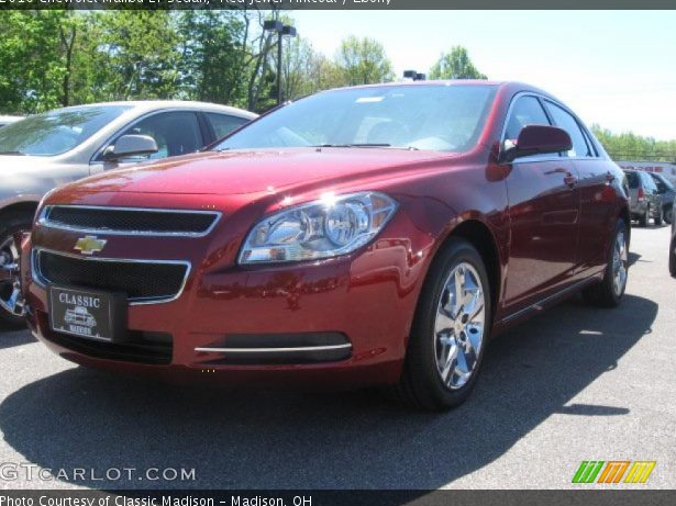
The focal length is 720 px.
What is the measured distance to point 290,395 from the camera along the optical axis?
11.3ft

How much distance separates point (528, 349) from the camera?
4.51m

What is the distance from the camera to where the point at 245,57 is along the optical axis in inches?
1611

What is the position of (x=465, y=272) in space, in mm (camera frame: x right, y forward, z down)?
(594, 3351, 92)

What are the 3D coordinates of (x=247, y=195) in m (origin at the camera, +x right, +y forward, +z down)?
(-0.35, 2.77, -0.22)

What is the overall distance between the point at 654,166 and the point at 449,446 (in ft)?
138

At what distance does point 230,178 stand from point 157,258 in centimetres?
51

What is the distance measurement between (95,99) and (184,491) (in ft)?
89.6

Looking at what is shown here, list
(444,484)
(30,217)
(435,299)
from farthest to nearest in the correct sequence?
(30,217), (435,299), (444,484)

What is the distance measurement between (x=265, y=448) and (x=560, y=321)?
324cm

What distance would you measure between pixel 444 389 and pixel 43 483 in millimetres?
1667

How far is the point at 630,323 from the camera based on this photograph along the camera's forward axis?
5398 mm

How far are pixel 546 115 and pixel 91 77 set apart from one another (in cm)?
2474

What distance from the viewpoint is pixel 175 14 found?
115 ft

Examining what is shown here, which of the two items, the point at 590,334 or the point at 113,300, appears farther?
the point at 590,334

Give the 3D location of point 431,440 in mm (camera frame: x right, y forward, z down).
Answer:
(384, 2959, 773)

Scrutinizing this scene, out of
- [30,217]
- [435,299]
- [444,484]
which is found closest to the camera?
[444,484]

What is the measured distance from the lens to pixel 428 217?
9.92ft

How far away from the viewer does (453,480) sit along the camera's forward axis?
2.61m

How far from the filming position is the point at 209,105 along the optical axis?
6401 millimetres

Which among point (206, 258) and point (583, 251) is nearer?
point (206, 258)

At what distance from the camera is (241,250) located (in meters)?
2.67
